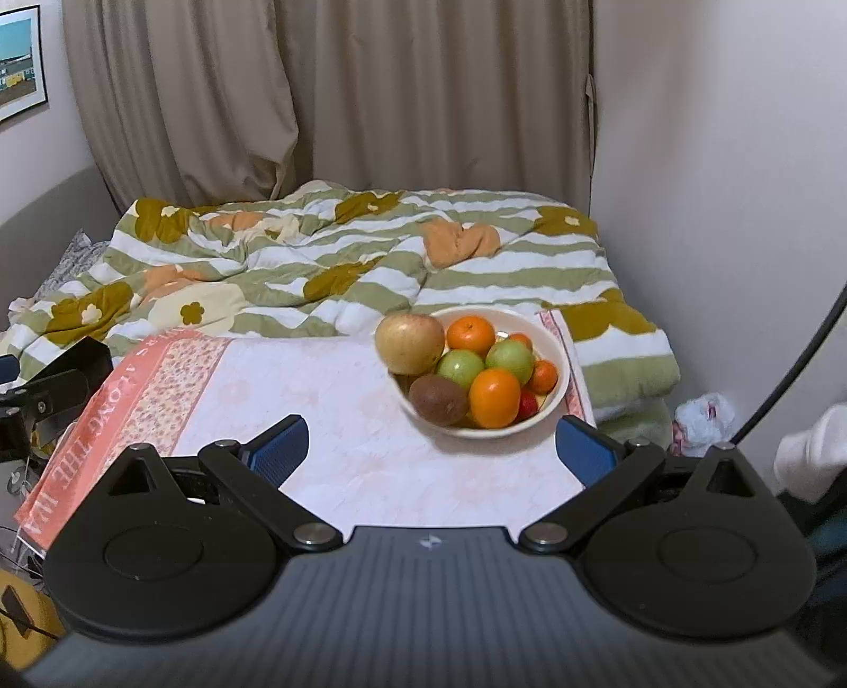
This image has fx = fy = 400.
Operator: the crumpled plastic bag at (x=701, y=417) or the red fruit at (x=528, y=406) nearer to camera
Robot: the red fruit
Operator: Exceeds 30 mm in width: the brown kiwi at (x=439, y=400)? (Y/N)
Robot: Y
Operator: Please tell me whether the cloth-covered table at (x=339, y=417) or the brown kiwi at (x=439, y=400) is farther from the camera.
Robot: the cloth-covered table
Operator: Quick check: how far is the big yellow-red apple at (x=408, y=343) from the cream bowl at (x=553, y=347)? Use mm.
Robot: approx. 178 mm
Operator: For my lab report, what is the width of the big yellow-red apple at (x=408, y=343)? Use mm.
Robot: approx. 70 mm
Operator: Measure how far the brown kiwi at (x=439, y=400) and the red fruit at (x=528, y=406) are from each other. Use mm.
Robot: approx. 99 mm
